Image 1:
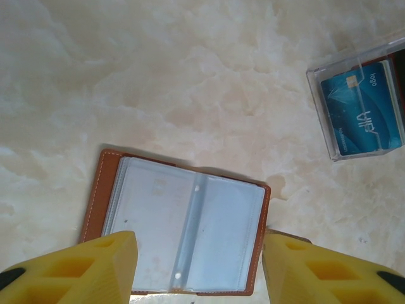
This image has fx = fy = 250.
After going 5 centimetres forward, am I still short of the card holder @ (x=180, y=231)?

Yep

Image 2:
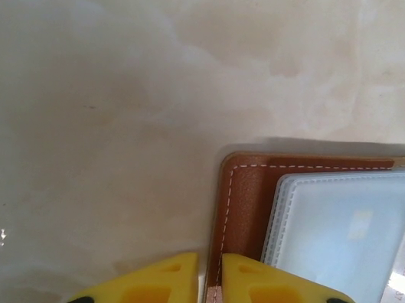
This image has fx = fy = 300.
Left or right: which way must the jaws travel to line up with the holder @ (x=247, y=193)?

Right

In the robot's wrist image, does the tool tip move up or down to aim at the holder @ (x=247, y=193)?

Up

